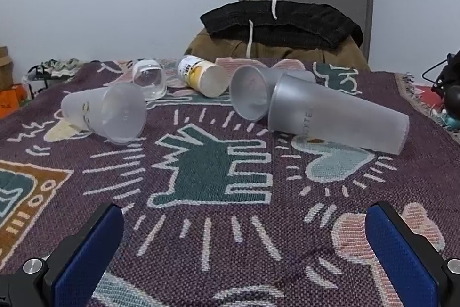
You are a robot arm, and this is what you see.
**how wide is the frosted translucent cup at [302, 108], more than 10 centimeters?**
no

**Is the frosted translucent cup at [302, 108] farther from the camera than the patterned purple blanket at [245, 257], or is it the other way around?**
The frosted translucent cup, by depth.

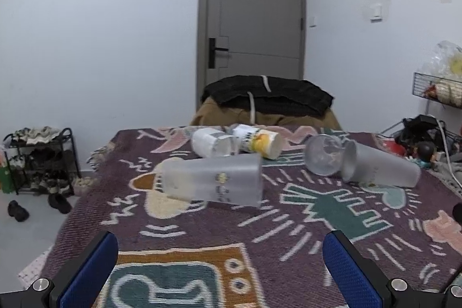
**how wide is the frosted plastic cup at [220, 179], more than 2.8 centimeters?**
yes

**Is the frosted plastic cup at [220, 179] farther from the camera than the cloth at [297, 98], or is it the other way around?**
The cloth, by depth.

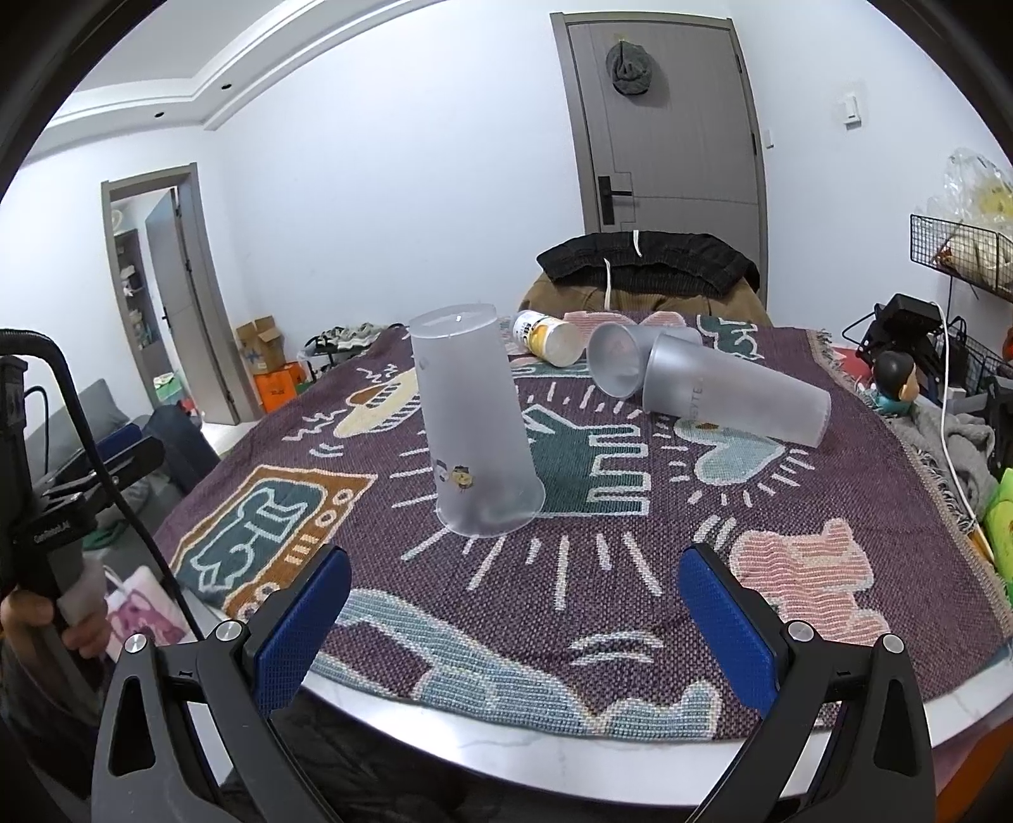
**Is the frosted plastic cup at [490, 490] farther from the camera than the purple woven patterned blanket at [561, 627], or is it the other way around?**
The frosted plastic cup, by depth.

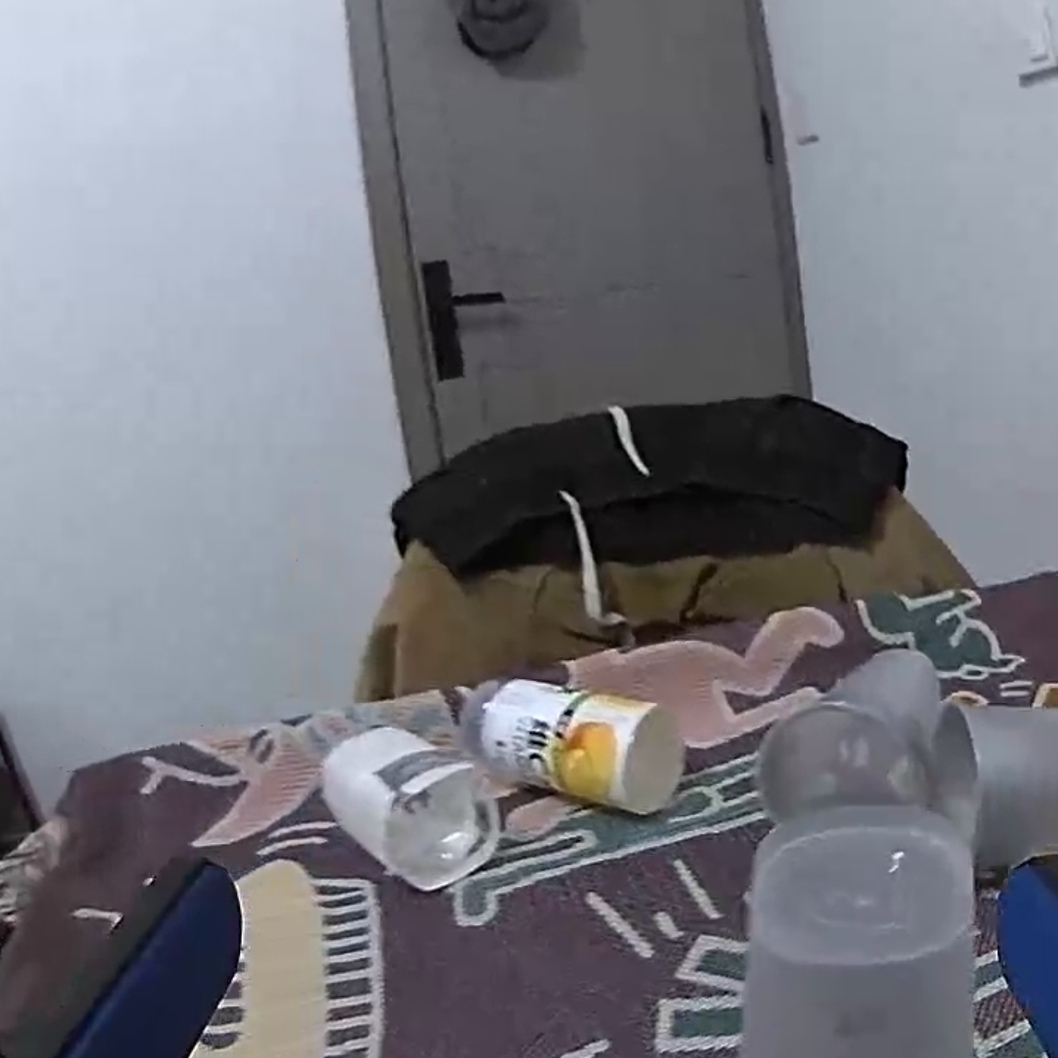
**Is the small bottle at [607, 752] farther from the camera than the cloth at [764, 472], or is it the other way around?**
The cloth, by depth.

